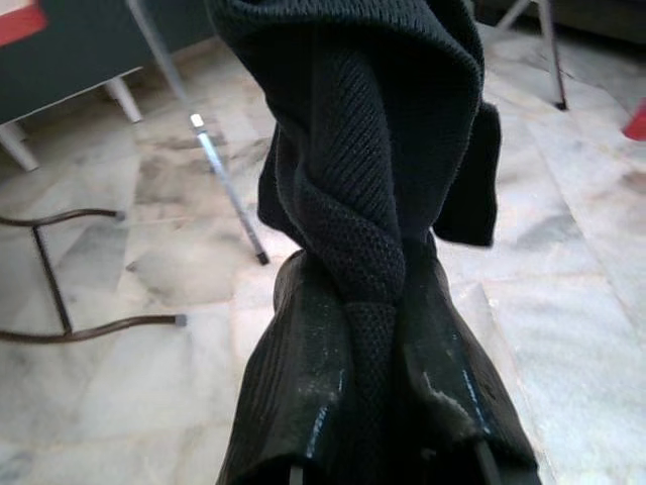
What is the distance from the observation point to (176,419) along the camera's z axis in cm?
83.6

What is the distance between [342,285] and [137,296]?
1095mm

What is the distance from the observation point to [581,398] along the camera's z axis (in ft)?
2.58

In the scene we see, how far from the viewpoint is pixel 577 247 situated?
985mm

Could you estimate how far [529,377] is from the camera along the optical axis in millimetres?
816

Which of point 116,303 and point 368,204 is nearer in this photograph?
point 368,204

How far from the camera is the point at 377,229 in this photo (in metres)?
0.06

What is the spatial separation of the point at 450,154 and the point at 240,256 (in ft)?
3.40

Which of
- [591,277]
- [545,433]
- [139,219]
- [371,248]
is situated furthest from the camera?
[139,219]

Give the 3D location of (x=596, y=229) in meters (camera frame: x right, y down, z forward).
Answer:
(0.668, -0.034, 1.010)

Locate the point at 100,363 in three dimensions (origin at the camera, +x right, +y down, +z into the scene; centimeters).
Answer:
(-51.8, 27.4, 93.2)

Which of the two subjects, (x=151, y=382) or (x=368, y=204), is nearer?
(x=368, y=204)

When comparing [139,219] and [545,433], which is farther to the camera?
[139,219]

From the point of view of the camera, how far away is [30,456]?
0.83 meters

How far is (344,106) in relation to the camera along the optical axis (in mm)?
62

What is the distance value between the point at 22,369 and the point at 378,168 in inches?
46.25

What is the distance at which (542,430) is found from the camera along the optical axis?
75.8 centimetres

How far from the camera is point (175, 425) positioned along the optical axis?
0.83 meters

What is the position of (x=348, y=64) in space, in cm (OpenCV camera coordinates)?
(0.3, -2.7, 6.1)

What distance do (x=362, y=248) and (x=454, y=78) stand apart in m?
0.03

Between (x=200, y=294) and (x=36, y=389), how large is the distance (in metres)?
0.40

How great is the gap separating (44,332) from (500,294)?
1.08 m

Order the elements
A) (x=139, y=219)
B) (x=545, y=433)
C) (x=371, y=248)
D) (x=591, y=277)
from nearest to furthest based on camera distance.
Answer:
1. (x=371, y=248)
2. (x=545, y=433)
3. (x=591, y=277)
4. (x=139, y=219)
